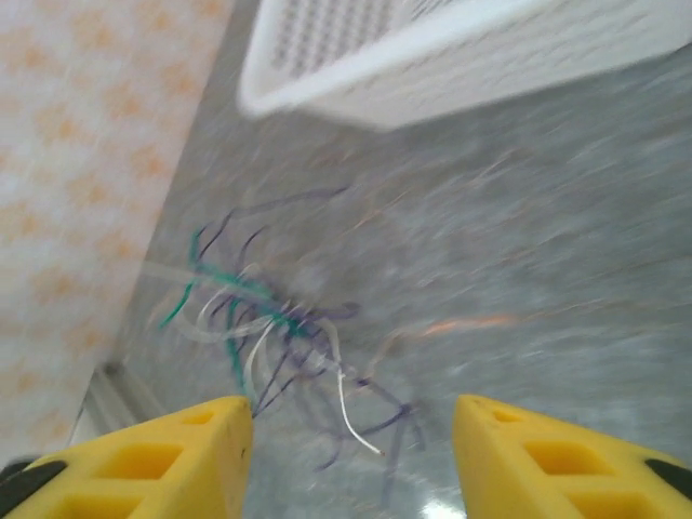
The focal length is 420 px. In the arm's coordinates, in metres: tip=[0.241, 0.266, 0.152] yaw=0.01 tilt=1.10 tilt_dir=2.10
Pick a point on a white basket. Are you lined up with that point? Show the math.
White basket: pixel (375, 64)
Spot straight below the gripper: (574, 430)
Offset right in the image ≈ -0.014 m
Offset up in the image ≈ 0.142 m
Image right, in the arm's axes = (cos(yaw), sin(yaw)) = (cos(0.01), sin(0.01)) = (1.000, 0.010)
Image up, in the arm's axes = (-sin(yaw), cos(yaw)) = (-0.010, 1.000)
Move = offset right × image right + offset up × image up = -0.014 × (1.000, 0.010) + 0.142 × (-0.010, 1.000) = (-0.015, 0.142) m
New position = tip + move = (0.241, 0.266) + (-0.015, 0.142) = (0.226, 0.408) m
Distance to move = √((-0.015)² + 0.142²) = 0.143 m
Lined up (within 0.02 m)? 0.143 ≥ 0.02, so no
